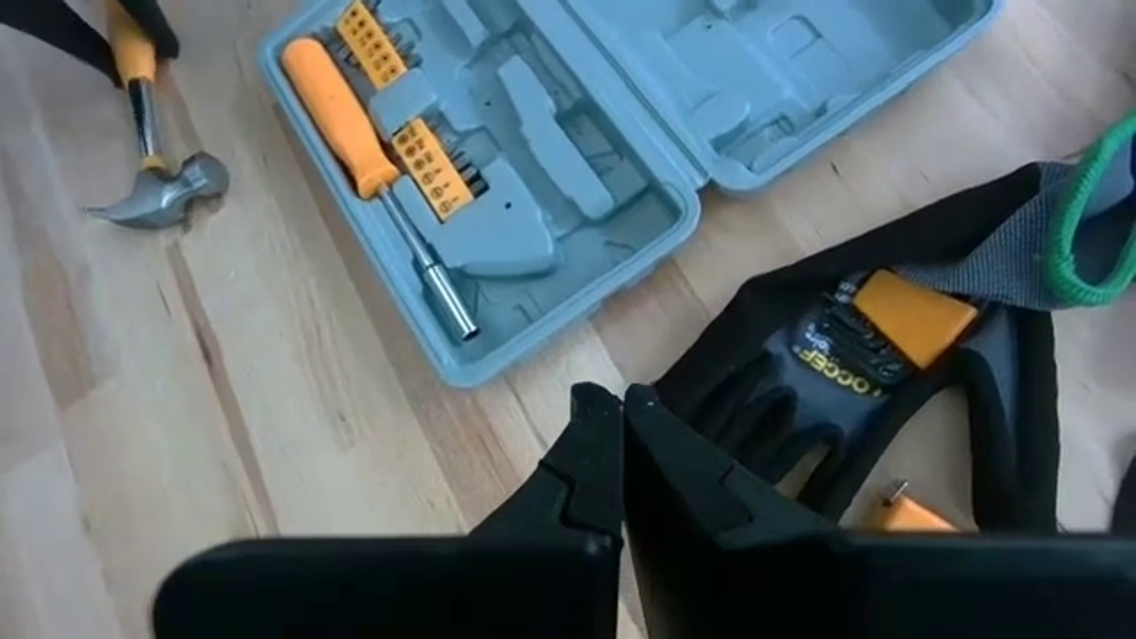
What's the depth of the hammer at (151, 210) in this frame in millimetres? Roughly is fine. -> It's 290 mm away.
How wide is the orange-handled driver at (322, 86), for grasping purposes in millimetres? Roughly is fine. -> 22 mm wide.
For my depth test, please say which of the black work glove at (771, 405) and the orange-handled driver at (322, 86) is the farther object. -> Farther: the orange-handled driver
